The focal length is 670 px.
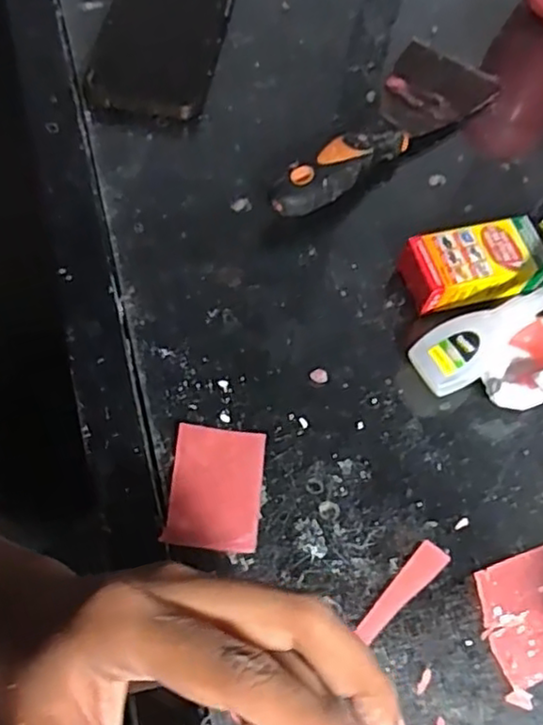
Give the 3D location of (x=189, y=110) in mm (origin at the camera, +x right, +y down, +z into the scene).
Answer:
(-56, -158, 476)

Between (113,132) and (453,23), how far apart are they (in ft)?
0.886

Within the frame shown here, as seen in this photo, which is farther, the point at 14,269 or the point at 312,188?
the point at 14,269

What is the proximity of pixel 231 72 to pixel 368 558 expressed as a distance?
0.350 m

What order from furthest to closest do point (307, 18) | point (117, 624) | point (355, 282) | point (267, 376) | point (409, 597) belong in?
point (307, 18) → point (355, 282) → point (267, 376) → point (409, 597) → point (117, 624)

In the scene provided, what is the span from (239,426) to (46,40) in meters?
0.319

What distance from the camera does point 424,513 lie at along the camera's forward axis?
0.351 metres

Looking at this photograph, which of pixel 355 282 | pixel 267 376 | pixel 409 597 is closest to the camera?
pixel 409 597

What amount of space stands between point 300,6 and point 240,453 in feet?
1.182

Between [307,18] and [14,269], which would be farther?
[14,269]

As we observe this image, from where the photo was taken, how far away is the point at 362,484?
354 millimetres

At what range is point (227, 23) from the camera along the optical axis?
53.1 cm

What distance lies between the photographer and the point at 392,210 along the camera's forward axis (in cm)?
46.3

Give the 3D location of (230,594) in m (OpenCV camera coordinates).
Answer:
(-0.013, 0.076, 0.208)

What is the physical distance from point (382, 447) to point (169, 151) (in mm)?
241

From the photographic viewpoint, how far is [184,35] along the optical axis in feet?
1.680

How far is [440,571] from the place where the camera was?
0.333 metres

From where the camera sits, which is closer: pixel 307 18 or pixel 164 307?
pixel 164 307

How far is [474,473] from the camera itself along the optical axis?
367 mm

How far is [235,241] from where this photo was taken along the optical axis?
17.01 inches

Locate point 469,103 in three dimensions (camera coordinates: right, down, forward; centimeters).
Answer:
(13.0, -16.6, 50.8)

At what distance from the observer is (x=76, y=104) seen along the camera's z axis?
0.478 metres

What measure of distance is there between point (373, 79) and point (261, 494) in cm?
32.2
